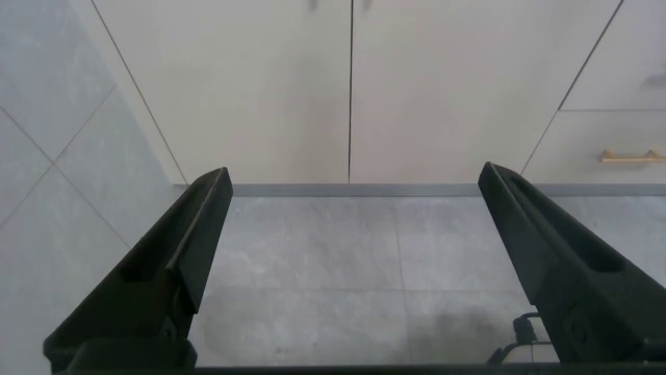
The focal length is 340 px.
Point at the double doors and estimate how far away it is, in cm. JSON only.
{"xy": [260, 84], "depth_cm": 66.1}
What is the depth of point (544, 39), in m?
0.58
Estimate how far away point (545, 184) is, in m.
0.95
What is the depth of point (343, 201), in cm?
102.0
